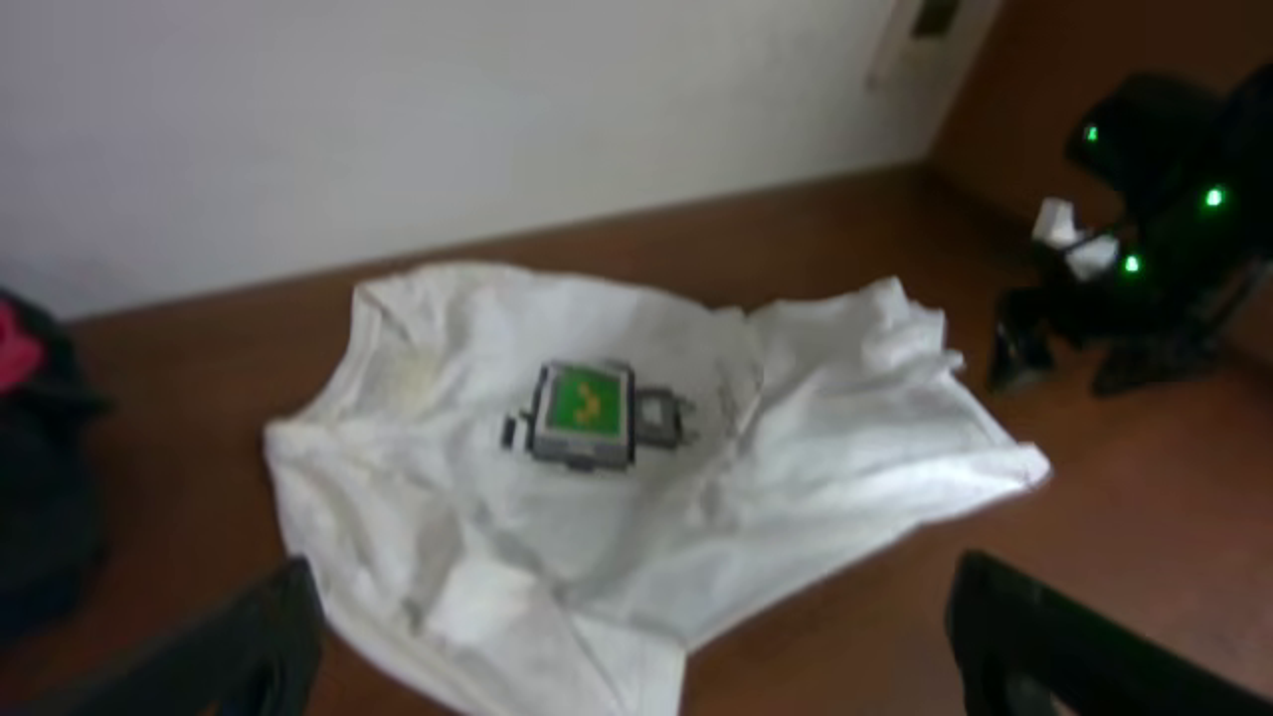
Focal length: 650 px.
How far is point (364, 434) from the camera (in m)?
0.454
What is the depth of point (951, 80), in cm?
94.0
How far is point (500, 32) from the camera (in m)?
0.546
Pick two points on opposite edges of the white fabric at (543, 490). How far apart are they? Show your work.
Actual size ~ 56.2 cm
Opposite edges: (277, 490), (1023, 490)
Apparent size = 1023 - 277 = 746 px
